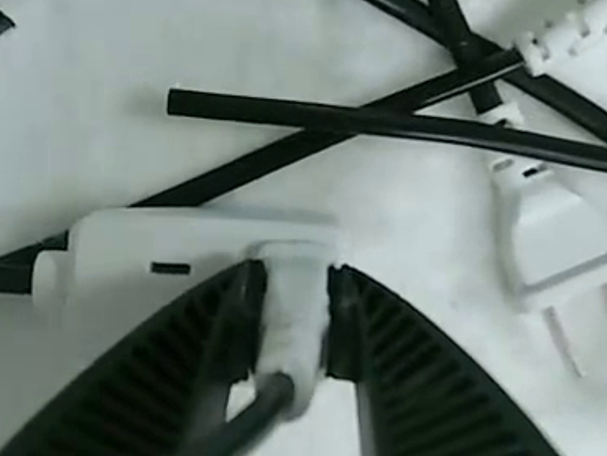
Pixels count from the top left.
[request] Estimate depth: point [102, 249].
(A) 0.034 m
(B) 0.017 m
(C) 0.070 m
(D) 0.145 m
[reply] D
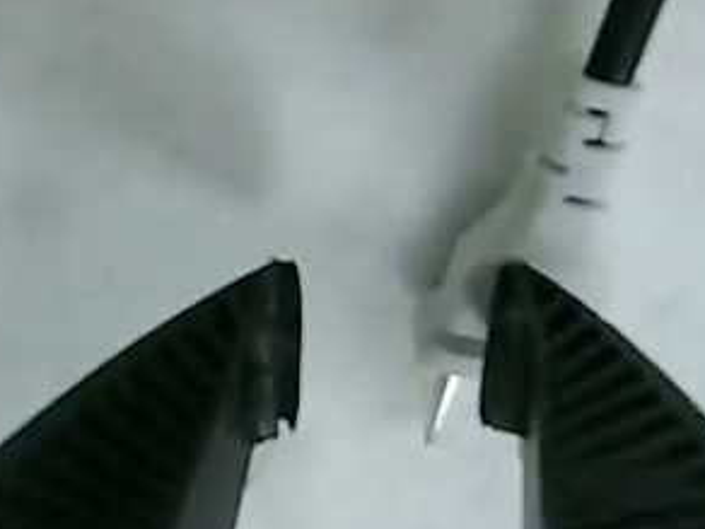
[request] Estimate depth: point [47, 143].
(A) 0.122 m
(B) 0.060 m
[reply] A
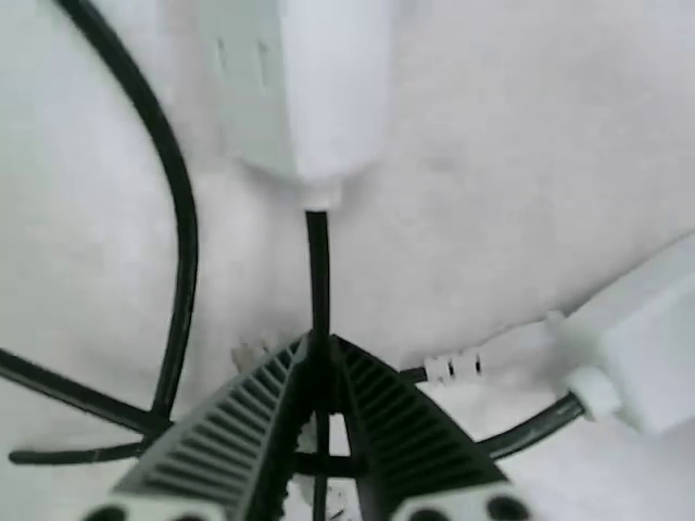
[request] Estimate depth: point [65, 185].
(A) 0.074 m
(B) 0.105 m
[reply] B
